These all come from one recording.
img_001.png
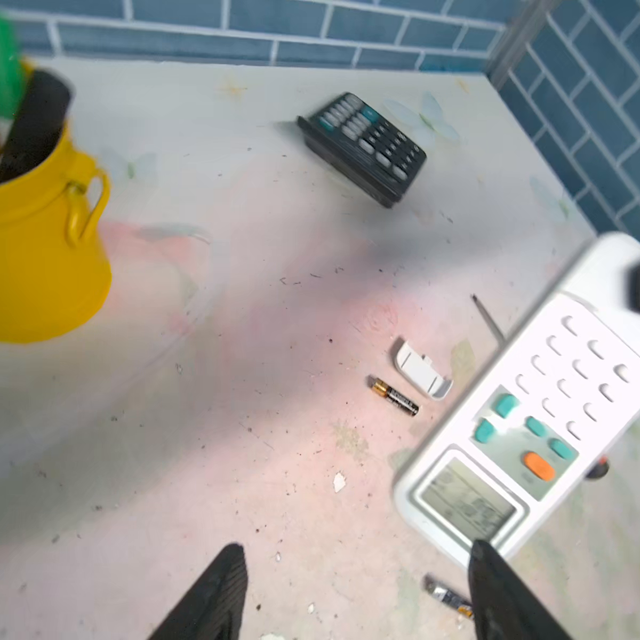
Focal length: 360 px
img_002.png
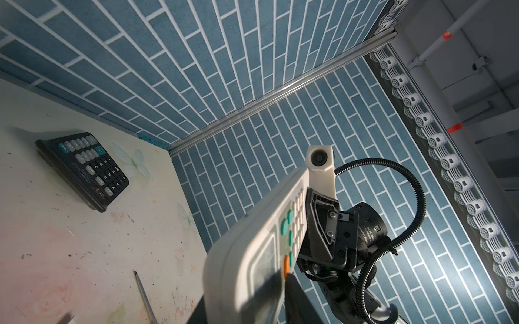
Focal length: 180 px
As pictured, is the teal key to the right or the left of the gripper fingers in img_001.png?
Right.
